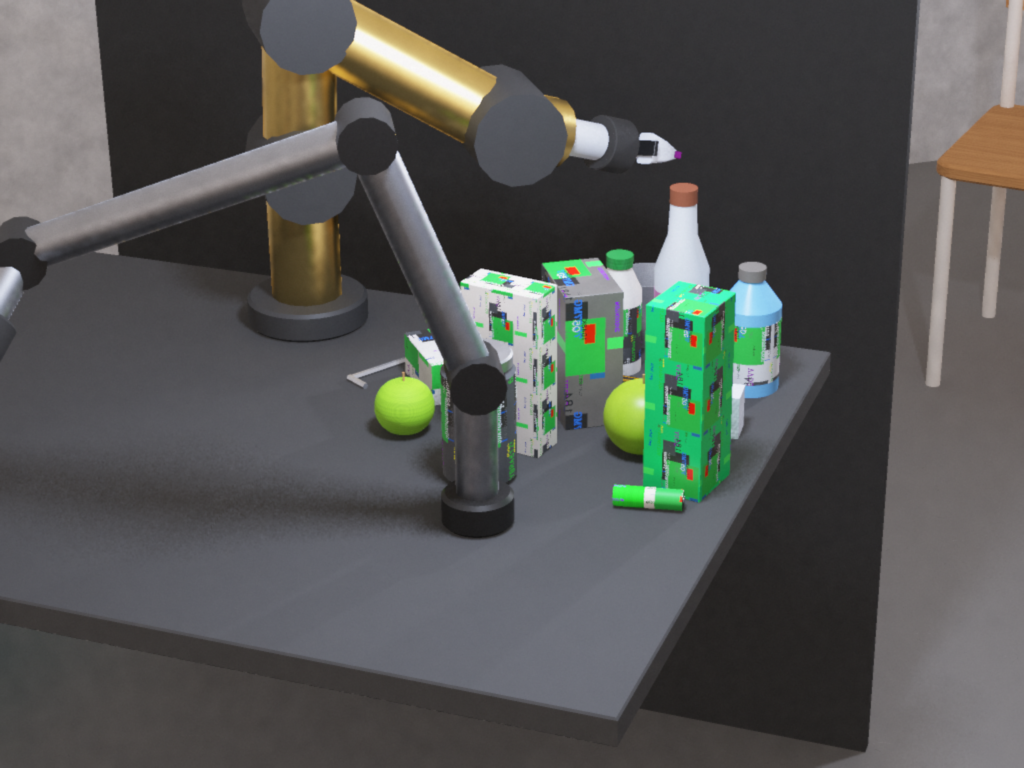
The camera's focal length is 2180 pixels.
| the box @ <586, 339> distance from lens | 231 cm |
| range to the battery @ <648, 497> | 217 cm |
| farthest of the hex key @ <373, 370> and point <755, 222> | point <755, 222> |
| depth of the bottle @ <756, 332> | 238 cm |
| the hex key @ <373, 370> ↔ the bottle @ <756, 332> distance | 44 cm |
